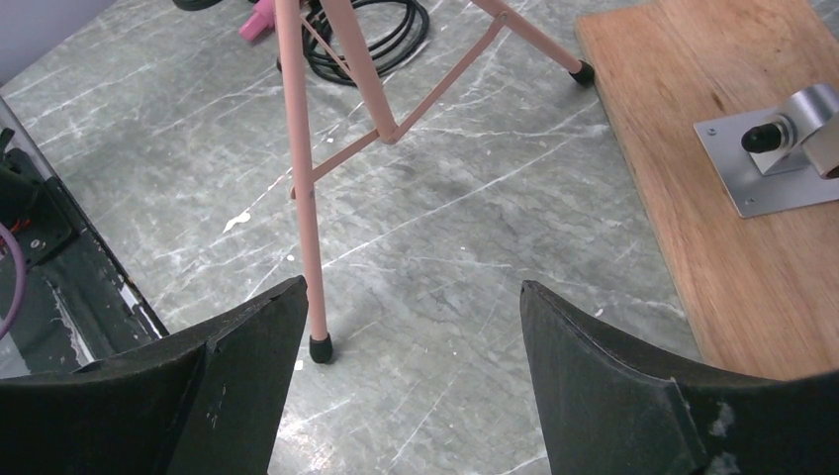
Q1. To shove the brown wooden board located at [698, 59] toward the middle of the image, which side of it do you press on, left or right?
Options: right | left
A1. right

Q2. If the pink tripod located at [359, 68] is pushed straight away from the small silver metal bracket located at [776, 180], which way does the pink tripod located at [359, 68] slide in the image, right or left?
Options: right | left
A2. left

Q3. Of the left or right border of the picture, which does the brown wooden board located at [698, 59] sit nearer to?
Options: right | left
A3. right

Q4. Suppose someone exchanges the positions of the pink tripod located at [359, 68] and the small silver metal bracket located at [776, 180]; where would the pink tripod located at [359, 68] sit relative to the small silver metal bracket located at [776, 180] in the photo, left or right?
Options: left | right
A4. right

